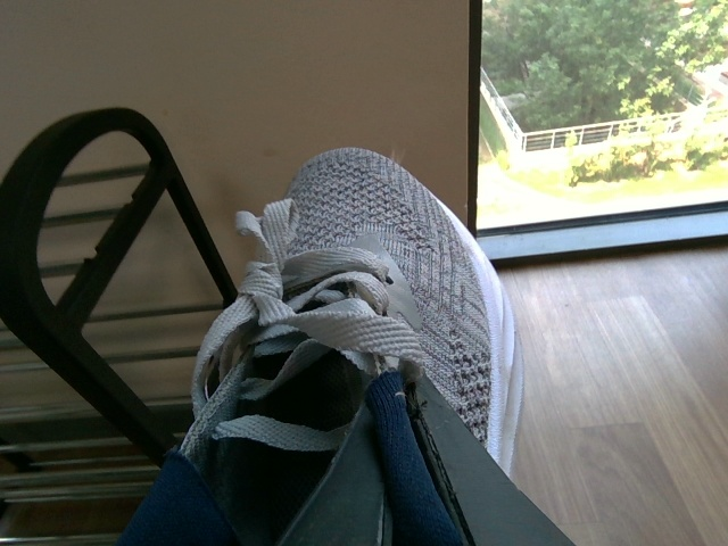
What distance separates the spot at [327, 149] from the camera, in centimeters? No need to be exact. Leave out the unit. 42
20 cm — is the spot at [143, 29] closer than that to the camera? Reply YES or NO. NO
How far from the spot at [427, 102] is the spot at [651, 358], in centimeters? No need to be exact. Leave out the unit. 61
